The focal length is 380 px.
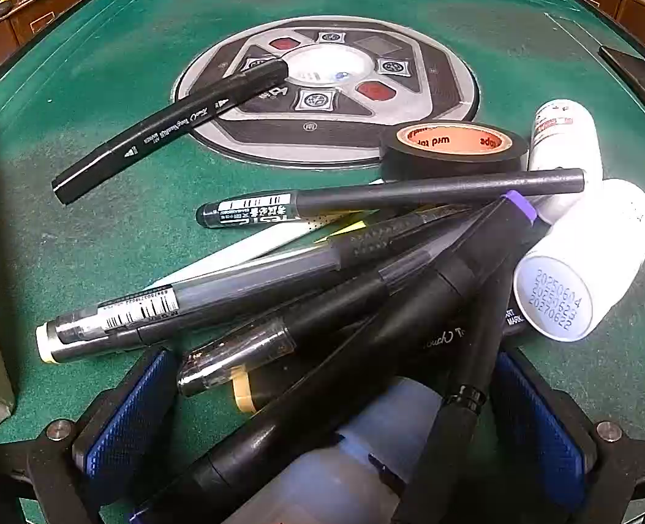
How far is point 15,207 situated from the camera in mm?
160

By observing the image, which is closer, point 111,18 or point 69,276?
point 69,276

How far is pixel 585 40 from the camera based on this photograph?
0.280 metres

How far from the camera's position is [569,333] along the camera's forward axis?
90 millimetres

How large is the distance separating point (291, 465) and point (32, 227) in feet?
0.565

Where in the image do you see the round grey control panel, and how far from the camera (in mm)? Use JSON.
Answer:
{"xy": [332, 86], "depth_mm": 202}

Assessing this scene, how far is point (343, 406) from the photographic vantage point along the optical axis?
0.082 m

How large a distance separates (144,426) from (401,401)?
0.218ft

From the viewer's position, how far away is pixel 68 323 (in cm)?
9.4

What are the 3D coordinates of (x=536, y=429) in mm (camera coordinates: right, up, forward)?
(53, -43, 76)

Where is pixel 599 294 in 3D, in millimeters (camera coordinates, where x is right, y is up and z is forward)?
(77, -10, 83)

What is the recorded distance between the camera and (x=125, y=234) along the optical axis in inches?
5.79

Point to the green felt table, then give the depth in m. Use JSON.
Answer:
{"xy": [106, 75], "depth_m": 0.235}

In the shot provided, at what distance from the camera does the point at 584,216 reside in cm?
9.1

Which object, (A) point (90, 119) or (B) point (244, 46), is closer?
(A) point (90, 119)

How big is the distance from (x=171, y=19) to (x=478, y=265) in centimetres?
37.0

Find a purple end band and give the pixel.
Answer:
[521,204]

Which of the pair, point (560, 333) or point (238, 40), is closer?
point (560, 333)

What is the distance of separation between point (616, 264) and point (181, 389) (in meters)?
0.130

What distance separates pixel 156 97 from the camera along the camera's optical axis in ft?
0.678
